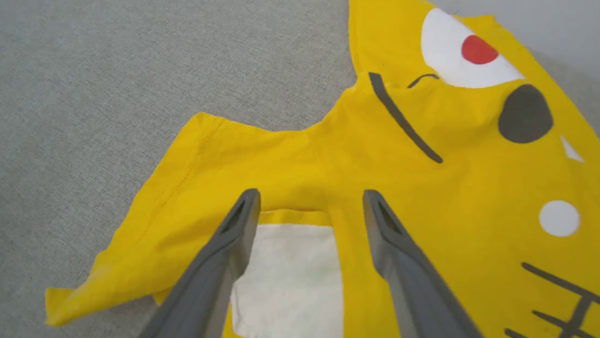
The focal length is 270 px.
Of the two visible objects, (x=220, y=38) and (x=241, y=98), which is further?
(x=220, y=38)

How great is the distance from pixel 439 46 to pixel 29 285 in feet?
0.935

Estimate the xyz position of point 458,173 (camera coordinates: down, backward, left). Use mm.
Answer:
(3, -156, -94)

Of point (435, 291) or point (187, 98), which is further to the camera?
point (187, 98)

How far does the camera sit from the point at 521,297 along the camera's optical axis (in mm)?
133

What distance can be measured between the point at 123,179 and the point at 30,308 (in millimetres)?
85

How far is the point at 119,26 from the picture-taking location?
22.1cm

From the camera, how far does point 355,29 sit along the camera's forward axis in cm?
20.7

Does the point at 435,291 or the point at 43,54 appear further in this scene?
the point at 43,54

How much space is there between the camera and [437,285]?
0.065m

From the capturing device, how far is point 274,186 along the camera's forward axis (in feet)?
0.499

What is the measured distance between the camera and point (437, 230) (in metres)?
0.148

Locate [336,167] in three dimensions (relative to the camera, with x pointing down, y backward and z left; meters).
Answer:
(-0.001, -0.162, -0.022)

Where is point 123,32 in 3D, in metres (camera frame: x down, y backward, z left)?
(-0.111, -0.217, 0.144)

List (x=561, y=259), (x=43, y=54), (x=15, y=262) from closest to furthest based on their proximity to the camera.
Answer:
(x=561, y=259), (x=15, y=262), (x=43, y=54)

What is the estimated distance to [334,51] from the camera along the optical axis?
208 mm

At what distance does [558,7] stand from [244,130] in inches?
14.20

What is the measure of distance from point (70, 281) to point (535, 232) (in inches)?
10.08

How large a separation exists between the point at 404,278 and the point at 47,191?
8.20 inches

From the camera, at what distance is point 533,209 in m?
0.139

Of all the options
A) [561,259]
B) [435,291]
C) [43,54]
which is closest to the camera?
[435,291]

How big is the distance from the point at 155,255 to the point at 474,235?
16.7cm

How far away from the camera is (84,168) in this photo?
0.560 feet
